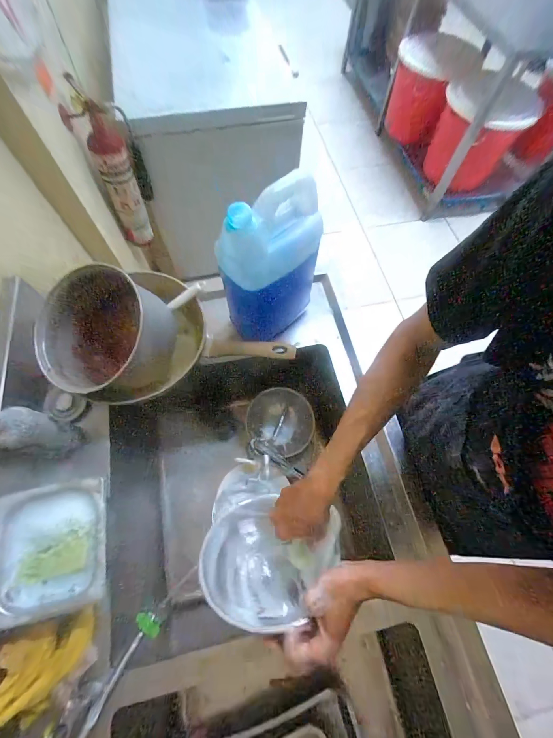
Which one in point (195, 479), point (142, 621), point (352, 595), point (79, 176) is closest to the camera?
point (352, 595)

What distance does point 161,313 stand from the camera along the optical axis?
64.1 cm

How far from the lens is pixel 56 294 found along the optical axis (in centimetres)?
55.1

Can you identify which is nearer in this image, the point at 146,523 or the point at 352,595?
the point at 352,595

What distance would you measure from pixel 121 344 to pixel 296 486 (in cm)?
48.9

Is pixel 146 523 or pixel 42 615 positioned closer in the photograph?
pixel 42 615

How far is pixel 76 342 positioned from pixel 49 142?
0.76m

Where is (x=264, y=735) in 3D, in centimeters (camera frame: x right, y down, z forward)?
(-2.5, 79.0, 63.3)

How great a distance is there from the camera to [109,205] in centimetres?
113.5

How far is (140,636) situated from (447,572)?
50.5cm

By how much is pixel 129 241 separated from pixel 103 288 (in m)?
0.90

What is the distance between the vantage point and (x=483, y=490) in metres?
0.41

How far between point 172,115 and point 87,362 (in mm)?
1057

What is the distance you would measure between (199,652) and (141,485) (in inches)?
15.55

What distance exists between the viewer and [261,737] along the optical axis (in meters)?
0.63

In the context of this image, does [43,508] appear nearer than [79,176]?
Yes

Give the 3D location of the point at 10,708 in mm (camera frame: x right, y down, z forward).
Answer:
(-358, 456, 395)

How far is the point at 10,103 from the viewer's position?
0.68m

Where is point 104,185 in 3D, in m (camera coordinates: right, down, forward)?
(-0.635, -0.678, 1.084)

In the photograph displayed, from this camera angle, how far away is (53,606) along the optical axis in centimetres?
42.5

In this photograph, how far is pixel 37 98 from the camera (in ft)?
2.64

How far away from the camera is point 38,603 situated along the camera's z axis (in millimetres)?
433

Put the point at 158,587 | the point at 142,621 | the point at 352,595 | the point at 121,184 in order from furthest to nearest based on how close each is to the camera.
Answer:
the point at 121,184
the point at 158,587
the point at 142,621
the point at 352,595
